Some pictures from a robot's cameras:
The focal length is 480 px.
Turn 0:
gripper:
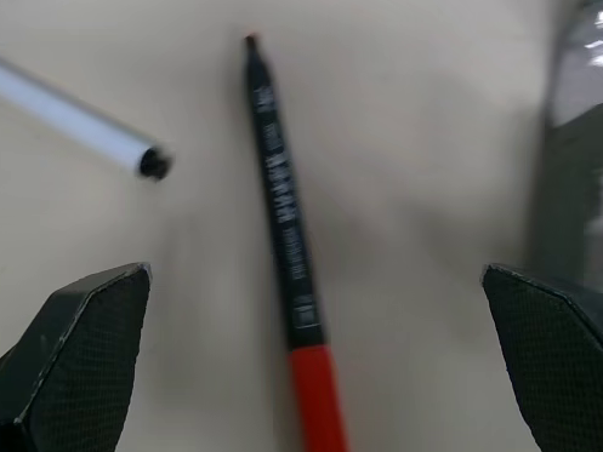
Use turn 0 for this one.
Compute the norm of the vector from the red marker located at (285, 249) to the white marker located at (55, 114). 0.084m
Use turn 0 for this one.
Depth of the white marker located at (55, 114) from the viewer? 0.144m
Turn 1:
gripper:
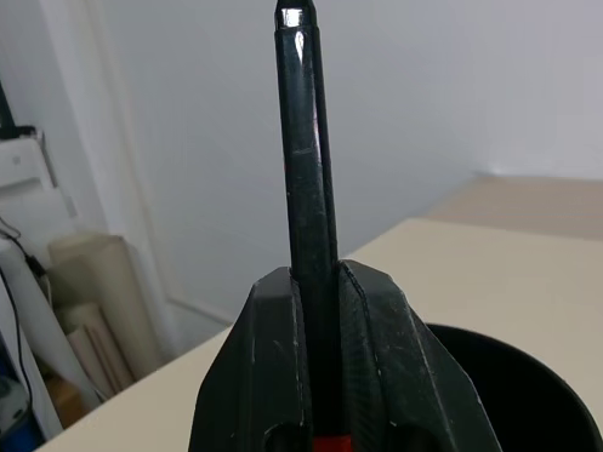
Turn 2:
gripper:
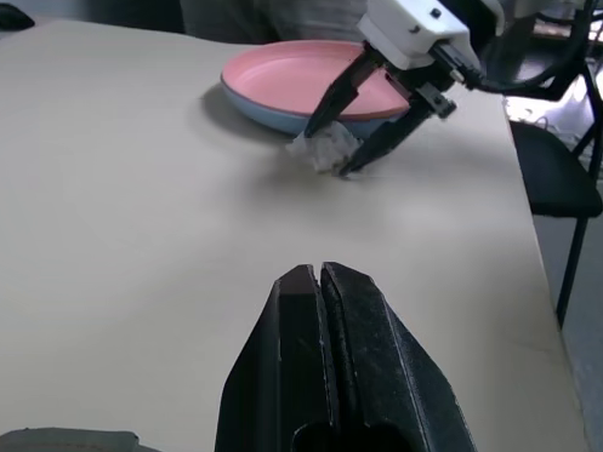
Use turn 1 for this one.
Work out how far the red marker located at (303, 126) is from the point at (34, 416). 1.187m
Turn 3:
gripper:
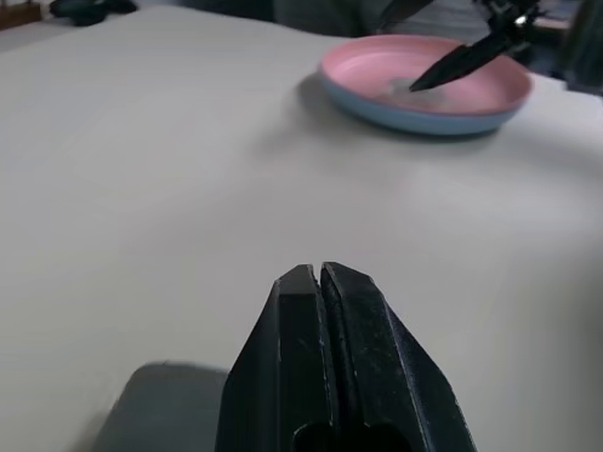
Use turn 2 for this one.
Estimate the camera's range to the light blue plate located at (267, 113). 0.387m
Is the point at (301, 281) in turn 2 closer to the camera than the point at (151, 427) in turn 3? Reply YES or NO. YES
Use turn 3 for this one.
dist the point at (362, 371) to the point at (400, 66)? 0.494m
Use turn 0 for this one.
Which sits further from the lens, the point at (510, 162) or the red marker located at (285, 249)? the point at (510, 162)
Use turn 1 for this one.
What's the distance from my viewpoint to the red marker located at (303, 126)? 0.095m
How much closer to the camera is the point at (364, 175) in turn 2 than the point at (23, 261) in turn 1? 0.657m
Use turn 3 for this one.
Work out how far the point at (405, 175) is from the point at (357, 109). 0.080m
